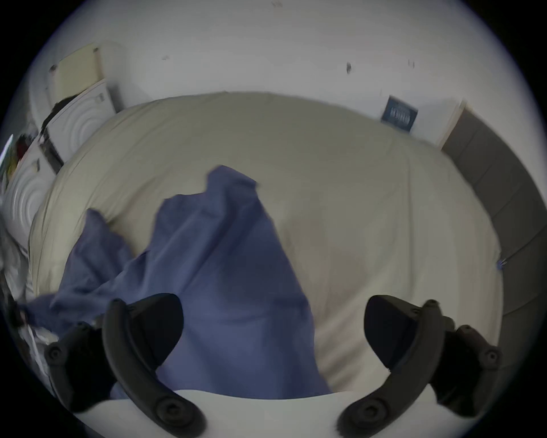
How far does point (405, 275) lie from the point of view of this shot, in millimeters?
162 millimeters

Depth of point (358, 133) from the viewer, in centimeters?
37 centimeters

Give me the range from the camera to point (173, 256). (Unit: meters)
0.16 meters

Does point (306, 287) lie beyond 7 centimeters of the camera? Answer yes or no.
yes

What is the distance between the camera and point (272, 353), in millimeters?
113 millimeters

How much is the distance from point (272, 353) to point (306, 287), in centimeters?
8 centimeters

